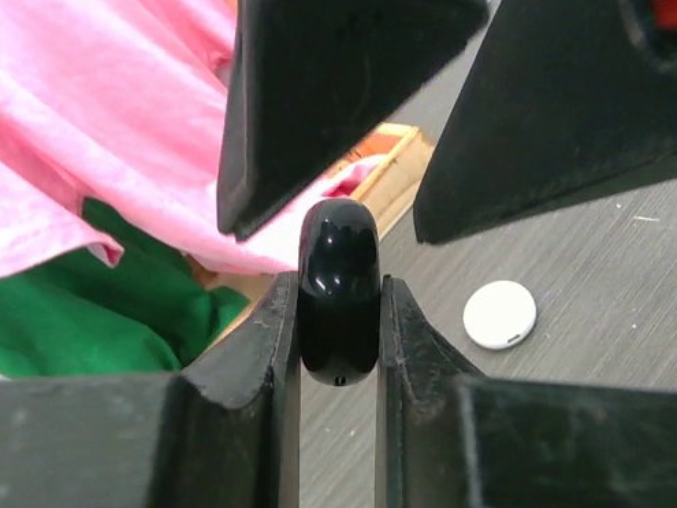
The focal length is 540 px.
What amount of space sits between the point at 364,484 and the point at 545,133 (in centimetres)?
30.3

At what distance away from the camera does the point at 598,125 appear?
0.098 metres

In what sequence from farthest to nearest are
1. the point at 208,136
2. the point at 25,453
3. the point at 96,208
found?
the point at 208,136, the point at 96,208, the point at 25,453

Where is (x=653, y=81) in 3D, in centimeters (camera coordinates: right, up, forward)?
(5.4, 3.0, 8.9)

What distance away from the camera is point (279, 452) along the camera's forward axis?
7.8cm

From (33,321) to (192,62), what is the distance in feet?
0.976

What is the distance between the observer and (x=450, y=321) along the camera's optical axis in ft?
1.323

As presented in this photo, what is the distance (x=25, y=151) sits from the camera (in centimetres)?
36.2

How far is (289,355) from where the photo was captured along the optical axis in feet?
0.300

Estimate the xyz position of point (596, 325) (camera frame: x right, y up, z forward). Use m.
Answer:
(0.159, -0.043, 0.328)

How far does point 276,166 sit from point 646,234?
0.343 metres

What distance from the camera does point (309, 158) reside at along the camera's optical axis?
0.074m

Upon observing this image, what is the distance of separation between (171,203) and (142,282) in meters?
0.159

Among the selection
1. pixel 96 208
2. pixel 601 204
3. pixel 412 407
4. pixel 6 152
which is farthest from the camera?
pixel 96 208

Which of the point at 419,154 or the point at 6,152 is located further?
the point at 419,154

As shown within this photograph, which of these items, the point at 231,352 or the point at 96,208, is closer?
the point at 231,352

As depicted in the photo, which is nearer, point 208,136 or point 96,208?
point 96,208

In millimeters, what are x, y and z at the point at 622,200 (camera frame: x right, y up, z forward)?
(204, 38, 377)

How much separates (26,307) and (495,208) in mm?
398

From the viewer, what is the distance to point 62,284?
44.7 centimetres

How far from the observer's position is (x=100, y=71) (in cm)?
45.0

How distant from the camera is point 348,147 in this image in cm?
7.2

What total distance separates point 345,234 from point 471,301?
26.8cm
